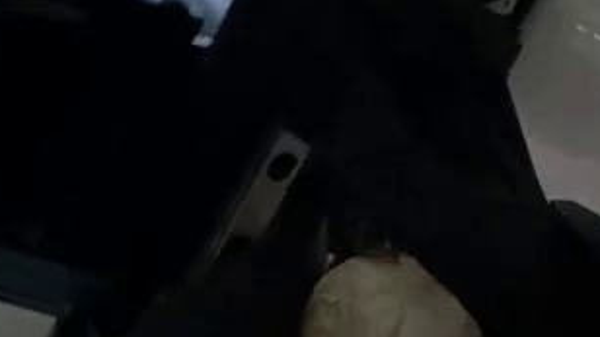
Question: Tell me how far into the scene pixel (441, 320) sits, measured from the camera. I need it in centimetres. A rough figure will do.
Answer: 8 centimetres

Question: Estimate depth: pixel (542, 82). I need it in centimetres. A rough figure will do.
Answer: 57 centimetres

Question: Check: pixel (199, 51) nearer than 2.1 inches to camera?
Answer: Nope

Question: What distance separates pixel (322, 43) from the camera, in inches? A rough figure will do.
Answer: 4 inches

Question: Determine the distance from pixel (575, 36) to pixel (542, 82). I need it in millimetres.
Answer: 52 millimetres

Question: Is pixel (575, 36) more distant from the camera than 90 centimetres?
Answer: Nope

